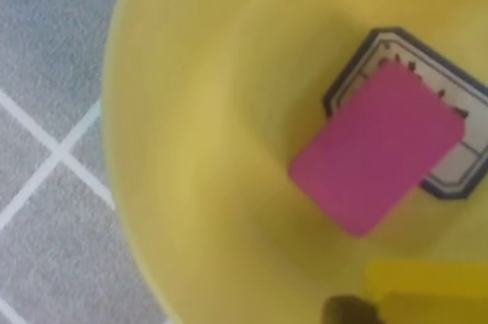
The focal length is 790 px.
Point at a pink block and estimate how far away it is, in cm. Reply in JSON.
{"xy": [377, 149], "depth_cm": 16.5}
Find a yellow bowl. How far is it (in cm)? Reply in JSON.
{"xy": [194, 119], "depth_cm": 17.1}
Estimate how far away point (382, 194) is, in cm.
16.6
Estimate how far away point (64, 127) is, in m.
0.19
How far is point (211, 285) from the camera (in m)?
0.15
